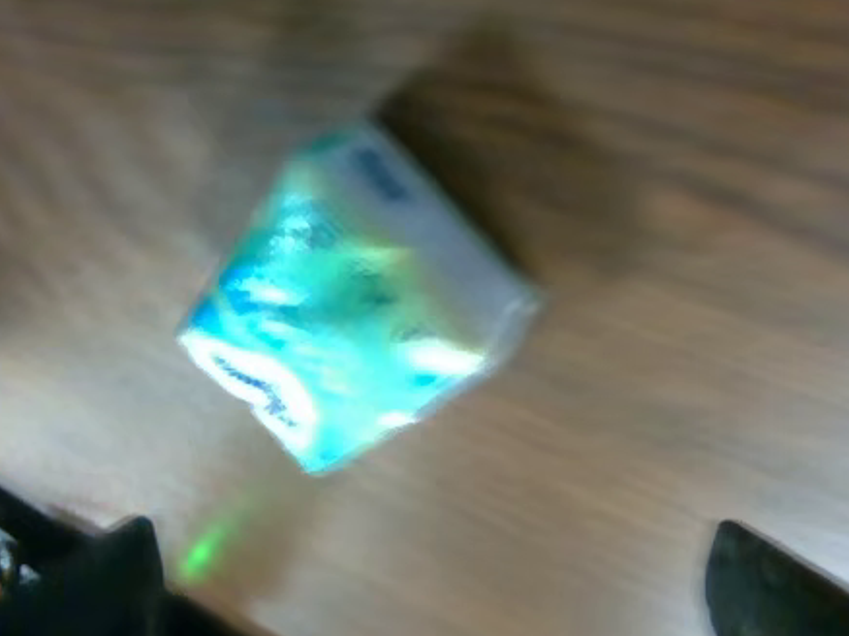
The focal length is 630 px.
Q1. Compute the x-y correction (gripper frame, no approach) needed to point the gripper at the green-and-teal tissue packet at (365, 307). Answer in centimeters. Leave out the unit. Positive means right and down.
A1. (-1.2, -2.7)

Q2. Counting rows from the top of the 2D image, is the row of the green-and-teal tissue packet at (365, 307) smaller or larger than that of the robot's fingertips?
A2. smaller

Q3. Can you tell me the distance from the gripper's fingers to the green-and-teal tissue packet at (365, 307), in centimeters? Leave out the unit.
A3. 4.3

